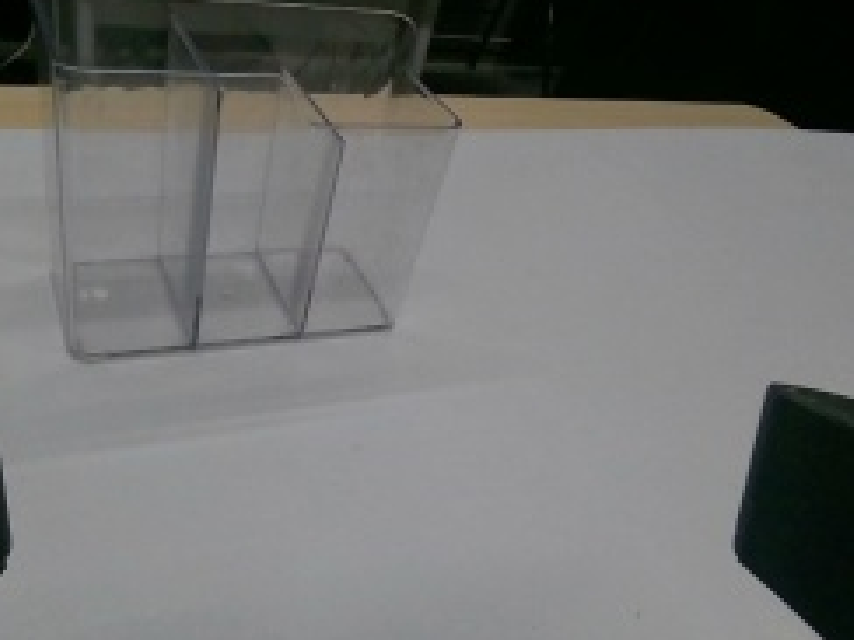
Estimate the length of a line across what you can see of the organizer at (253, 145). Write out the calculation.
Real size ≈ 12.4 cm
Edges: (50, 176), (449, 149)
Size in pixels = √((449 - 50)² + (176 - 149)²) = 400 px
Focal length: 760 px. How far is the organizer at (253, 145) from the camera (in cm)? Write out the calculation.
Depth = focal length · real size / size in pixels = 760 · 12.4 / 400 = 23.6 cm
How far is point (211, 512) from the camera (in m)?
0.225
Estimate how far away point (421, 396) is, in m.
0.280
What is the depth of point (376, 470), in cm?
24.9
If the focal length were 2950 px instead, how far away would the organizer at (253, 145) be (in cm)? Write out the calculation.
Depth = focal length · real size / size in pixels = 2950 · 12.4 / 400 = 91.5 cm
